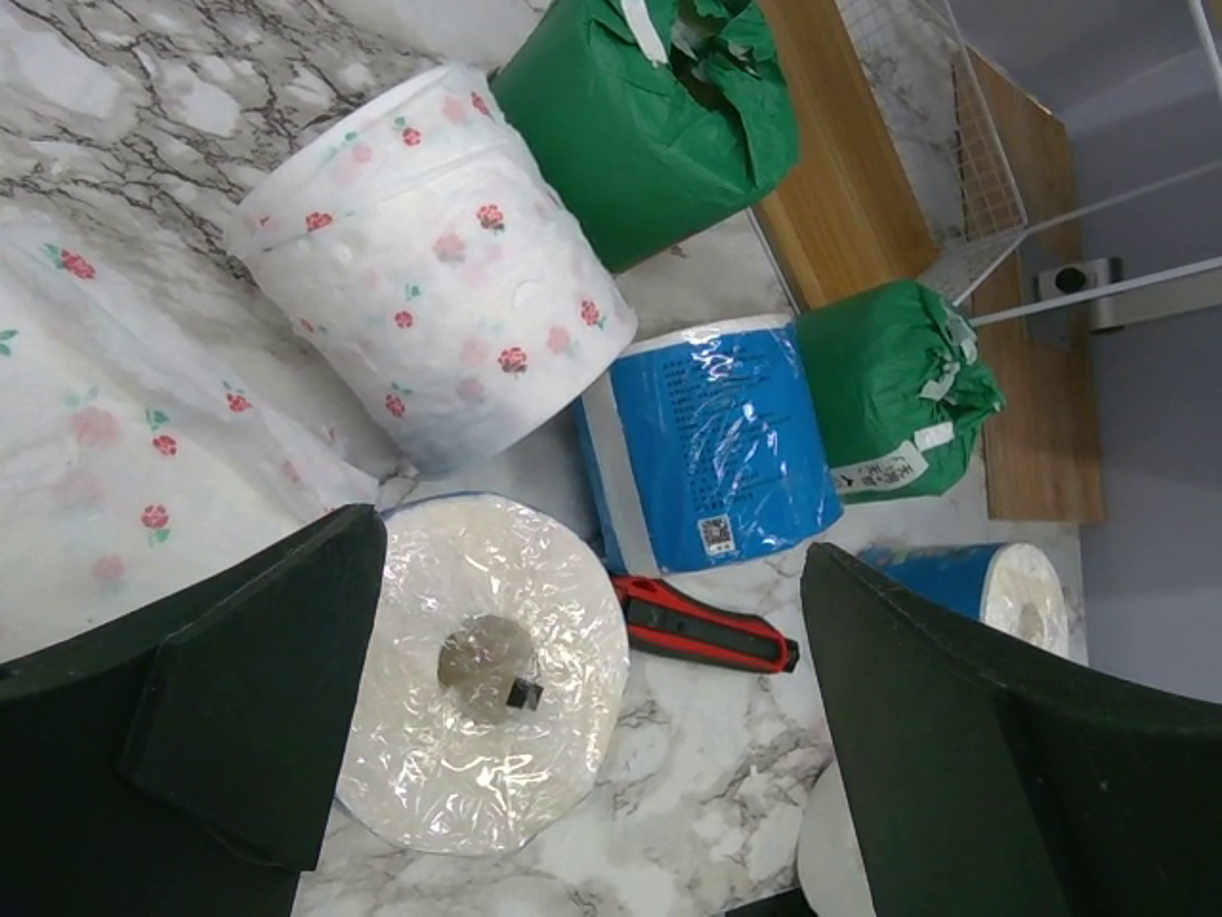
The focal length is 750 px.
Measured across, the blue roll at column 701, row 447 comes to 0.104 metres.
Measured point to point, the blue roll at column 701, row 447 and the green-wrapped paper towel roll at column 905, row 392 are 0.117 metres apart.
